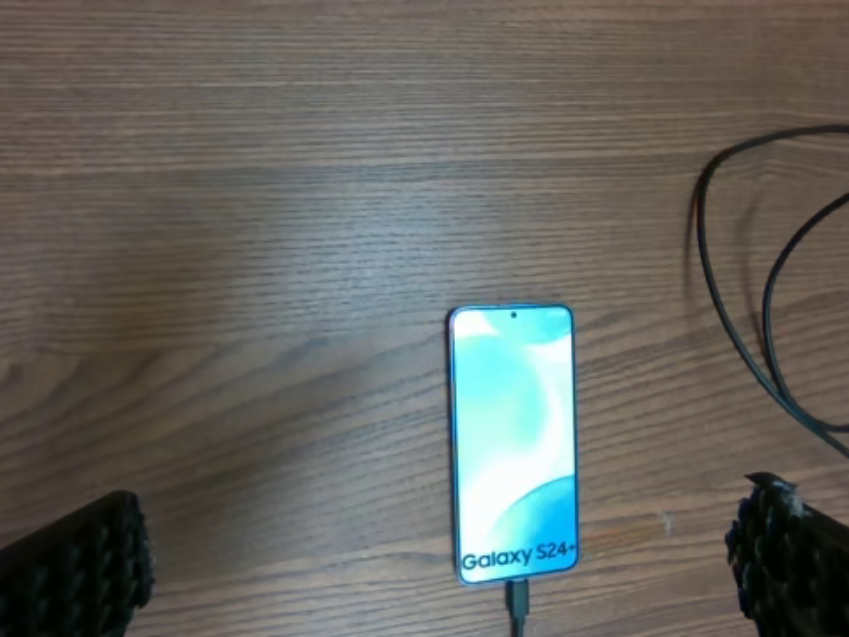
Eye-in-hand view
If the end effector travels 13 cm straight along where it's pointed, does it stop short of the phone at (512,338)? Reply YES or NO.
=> YES
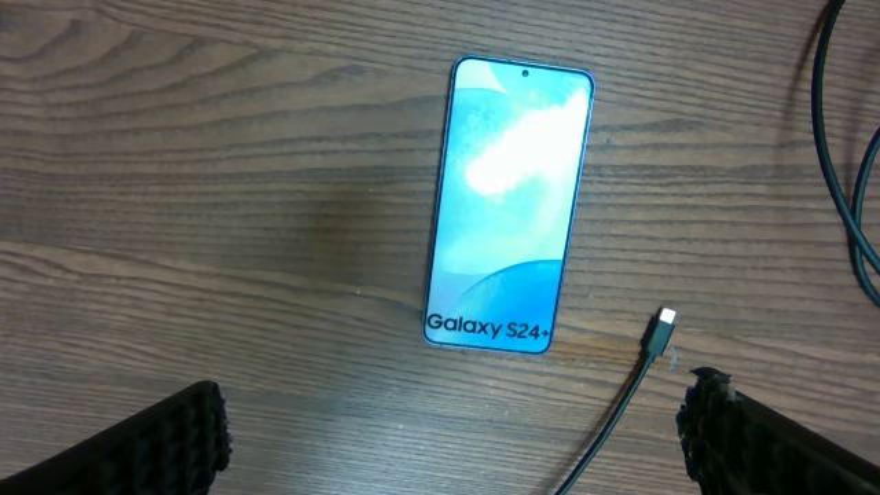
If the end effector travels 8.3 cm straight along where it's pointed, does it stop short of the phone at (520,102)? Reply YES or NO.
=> YES
